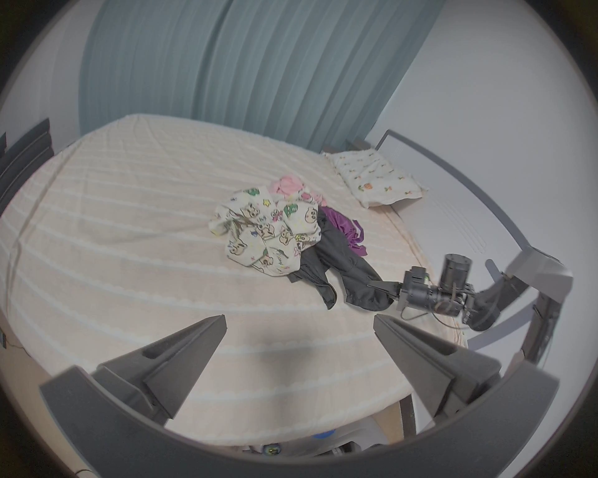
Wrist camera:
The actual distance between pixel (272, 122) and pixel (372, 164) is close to ninety-four centimetres.
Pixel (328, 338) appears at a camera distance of thirty-one centimetres.
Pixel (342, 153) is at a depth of one hundred fourteen centimetres.
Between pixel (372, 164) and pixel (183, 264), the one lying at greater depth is pixel (372, 164).
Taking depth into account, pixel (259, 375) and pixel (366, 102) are one hundred ninety centimetres apart.
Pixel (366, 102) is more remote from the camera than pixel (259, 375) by ninety-four centimetres.
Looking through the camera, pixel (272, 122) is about one hundred twenty-four centimetres away.
